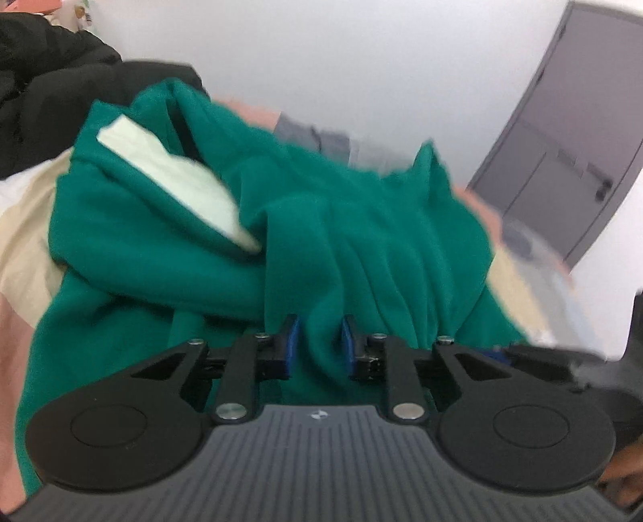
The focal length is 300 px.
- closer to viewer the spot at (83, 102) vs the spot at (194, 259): The spot at (194, 259).
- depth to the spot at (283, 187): 25 centimeters.
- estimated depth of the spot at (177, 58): 115 centimeters.
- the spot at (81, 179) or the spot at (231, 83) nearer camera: The spot at (81, 179).
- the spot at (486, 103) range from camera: 146 centimeters.
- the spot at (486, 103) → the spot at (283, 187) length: 181 centimeters.
